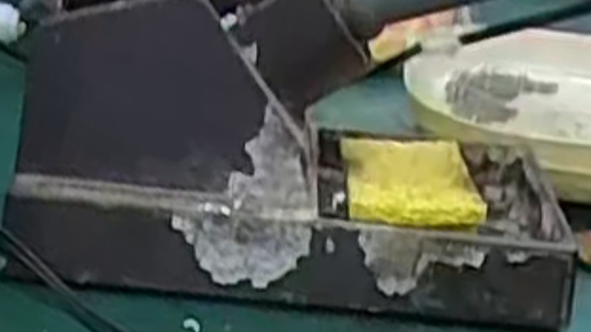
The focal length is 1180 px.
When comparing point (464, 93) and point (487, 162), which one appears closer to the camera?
point (487, 162)

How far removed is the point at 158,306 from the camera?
0.32 meters

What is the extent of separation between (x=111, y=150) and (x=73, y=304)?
0.142 ft

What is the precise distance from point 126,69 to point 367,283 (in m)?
0.09

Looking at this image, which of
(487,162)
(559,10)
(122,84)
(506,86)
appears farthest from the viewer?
(506,86)

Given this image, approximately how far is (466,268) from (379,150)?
0.06m

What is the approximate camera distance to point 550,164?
397mm

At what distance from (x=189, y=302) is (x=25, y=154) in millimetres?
61

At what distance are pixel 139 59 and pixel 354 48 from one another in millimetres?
58

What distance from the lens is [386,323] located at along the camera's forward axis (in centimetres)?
32.9

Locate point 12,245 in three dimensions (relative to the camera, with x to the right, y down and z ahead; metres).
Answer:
(-0.077, 0.022, 0.322)

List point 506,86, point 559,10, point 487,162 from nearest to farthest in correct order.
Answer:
point 487,162, point 559,10, point 506,86

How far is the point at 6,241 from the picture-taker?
32.2cm

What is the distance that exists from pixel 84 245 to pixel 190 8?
0.07 m

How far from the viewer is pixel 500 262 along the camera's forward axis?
12.72 inches

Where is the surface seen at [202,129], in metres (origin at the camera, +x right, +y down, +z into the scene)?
(-0.026, -0.010, 0.323)

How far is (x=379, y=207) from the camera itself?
1.076 feet

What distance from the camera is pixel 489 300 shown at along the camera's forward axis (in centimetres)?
32.8

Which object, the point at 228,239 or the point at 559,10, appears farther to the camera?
the point at 559,10

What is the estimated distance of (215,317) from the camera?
1.052ft

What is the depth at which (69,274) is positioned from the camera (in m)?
0.33

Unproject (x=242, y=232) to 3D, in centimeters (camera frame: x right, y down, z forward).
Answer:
(-1.4, 1.8, 32.0)

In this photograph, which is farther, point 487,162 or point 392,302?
point 487,162
